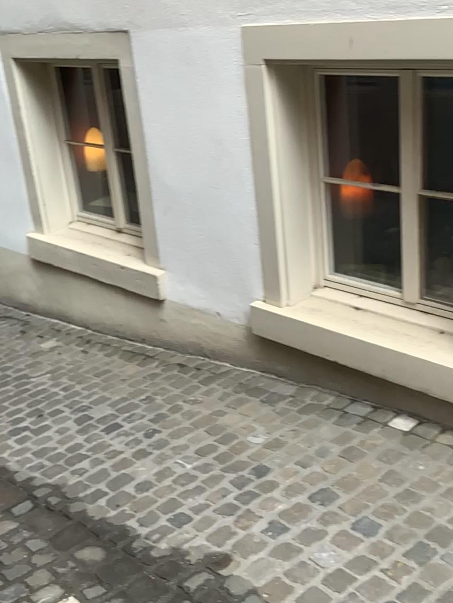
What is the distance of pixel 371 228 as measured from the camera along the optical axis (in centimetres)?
407

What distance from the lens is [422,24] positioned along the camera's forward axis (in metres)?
2.69

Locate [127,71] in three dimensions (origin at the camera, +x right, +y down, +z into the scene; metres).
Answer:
(-0.49, -1.13, 4.15)

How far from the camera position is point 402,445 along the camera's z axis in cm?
306

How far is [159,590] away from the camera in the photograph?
249 cm

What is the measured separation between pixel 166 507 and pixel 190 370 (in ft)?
4.07

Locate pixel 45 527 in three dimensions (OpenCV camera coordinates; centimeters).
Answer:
(-63, 79, 294)

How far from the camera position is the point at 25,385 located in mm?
4326

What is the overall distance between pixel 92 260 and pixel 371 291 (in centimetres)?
191

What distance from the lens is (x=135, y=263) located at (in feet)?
15.0

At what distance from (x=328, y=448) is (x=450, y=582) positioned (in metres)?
0.85

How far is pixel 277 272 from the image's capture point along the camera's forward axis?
364 cm

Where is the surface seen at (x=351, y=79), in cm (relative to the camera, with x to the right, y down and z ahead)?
(54, -96, 362)

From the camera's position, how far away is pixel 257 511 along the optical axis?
281 centimetres

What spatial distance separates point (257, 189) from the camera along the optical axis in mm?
3570

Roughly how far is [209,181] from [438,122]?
3.45 ft
